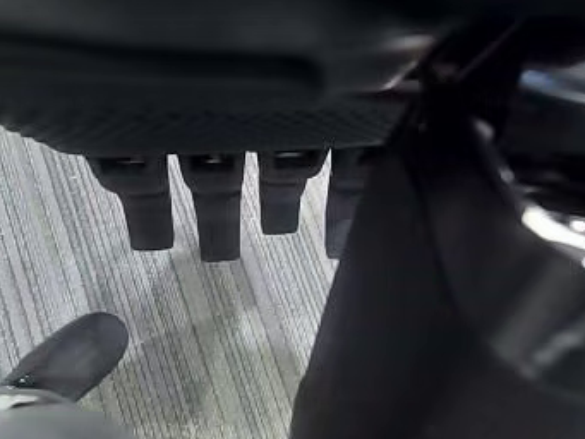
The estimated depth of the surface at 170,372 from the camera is fifty-nine centimetres.
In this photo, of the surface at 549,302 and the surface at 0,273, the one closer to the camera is the surface at 549,302.
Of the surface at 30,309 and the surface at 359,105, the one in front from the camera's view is the surface at 359,105.
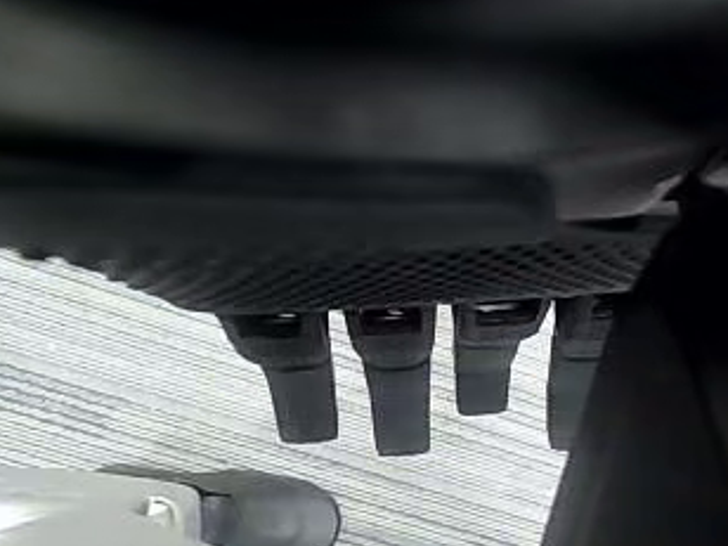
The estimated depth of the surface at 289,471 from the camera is fifty-five centimetres.
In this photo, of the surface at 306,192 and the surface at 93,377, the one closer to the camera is the surface at 306,192.
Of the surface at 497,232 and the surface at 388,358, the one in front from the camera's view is the surface at 497,232.
